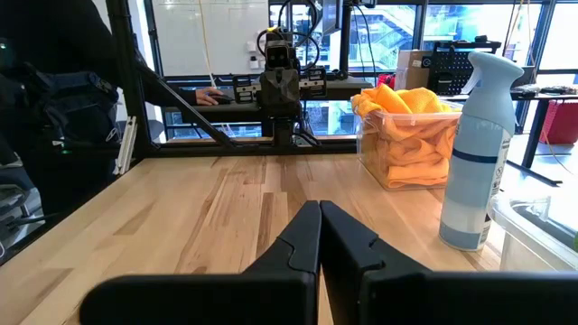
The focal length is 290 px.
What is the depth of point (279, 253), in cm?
6.7
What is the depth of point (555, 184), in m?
2.672
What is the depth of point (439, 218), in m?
0.460
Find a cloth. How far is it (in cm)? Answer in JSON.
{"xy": [408, 139], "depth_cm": 53.3}
